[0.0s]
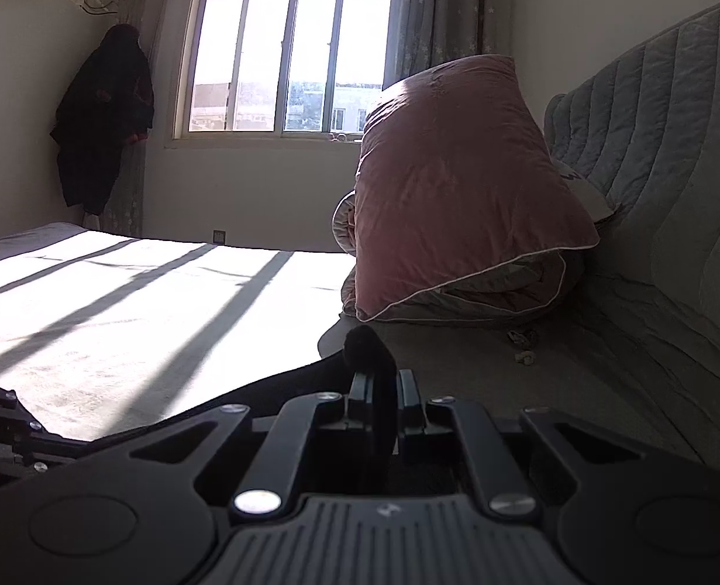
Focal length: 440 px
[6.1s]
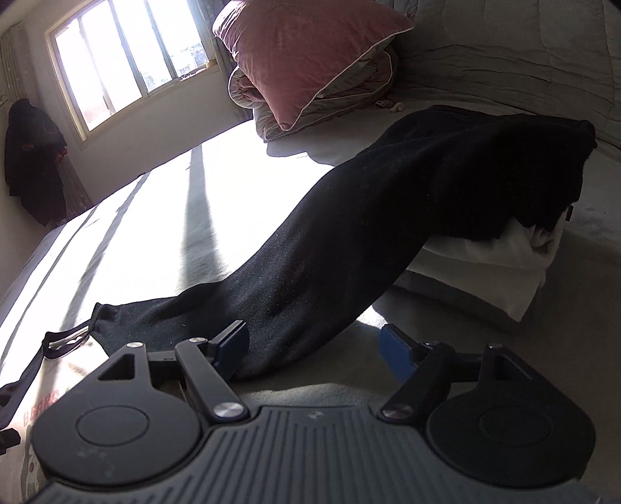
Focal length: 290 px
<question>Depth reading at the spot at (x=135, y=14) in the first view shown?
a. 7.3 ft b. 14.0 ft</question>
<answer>a</answer>
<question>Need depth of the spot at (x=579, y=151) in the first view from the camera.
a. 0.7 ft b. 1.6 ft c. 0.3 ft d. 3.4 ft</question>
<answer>d</answer>
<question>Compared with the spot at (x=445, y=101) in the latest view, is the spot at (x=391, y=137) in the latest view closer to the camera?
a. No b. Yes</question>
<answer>b</answer>
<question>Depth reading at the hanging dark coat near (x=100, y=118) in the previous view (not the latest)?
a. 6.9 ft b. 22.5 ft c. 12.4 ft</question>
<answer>a</answer>
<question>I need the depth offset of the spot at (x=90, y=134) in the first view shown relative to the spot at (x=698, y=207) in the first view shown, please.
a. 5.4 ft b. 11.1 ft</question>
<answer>a</answer>
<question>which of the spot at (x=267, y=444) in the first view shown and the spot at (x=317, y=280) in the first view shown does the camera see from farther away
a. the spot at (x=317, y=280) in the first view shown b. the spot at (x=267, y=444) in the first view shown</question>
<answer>a</answer>
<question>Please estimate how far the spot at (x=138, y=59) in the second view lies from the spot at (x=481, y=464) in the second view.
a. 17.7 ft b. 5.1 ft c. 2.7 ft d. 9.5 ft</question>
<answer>d</answer>
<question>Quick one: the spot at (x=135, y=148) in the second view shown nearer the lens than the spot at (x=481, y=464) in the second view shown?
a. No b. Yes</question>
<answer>a</answer>
